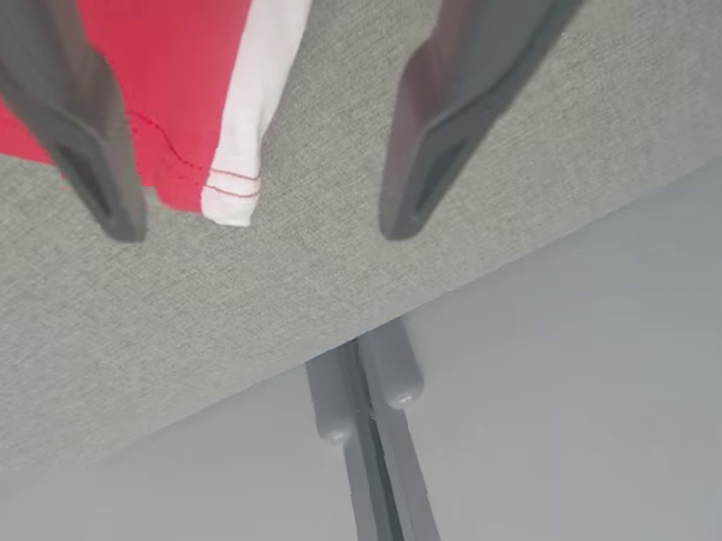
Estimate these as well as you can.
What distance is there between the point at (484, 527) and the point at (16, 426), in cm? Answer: 33.0
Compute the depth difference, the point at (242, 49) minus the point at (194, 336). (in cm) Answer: -10.1
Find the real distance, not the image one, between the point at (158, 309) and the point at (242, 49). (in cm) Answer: 12.0
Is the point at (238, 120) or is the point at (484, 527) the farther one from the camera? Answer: point at (484, 527)
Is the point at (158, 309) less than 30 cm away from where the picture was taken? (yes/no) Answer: Yes.
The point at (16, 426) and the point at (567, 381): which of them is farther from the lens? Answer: point at (567, 381)
